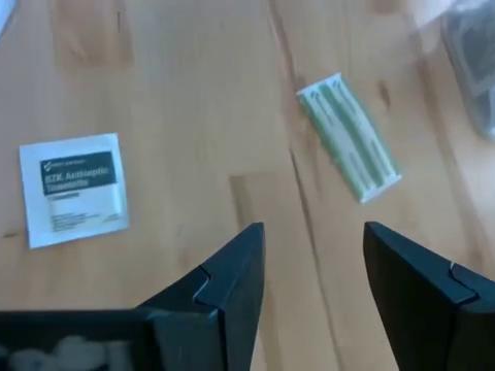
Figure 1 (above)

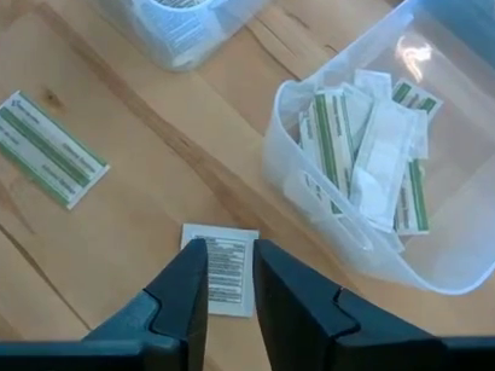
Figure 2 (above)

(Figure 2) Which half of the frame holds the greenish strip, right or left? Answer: left
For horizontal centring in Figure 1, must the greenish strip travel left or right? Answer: left
